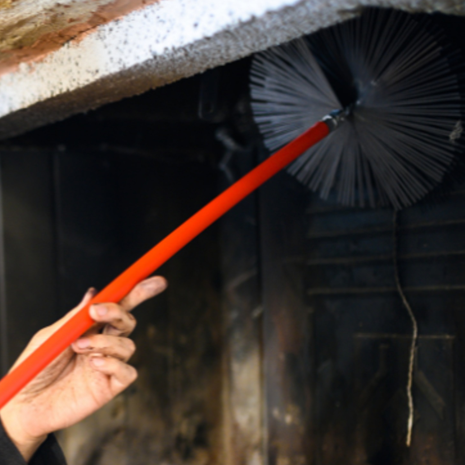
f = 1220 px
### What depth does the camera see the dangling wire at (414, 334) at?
120.6 centimetres.

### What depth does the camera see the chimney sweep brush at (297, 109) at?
118.2 centimetres.

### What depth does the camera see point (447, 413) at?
117.6 centimetres.

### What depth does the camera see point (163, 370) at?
145.1 centimetres.

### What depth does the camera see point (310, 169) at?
123.3 centimetres.

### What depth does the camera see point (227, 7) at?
90.7 centimetres.

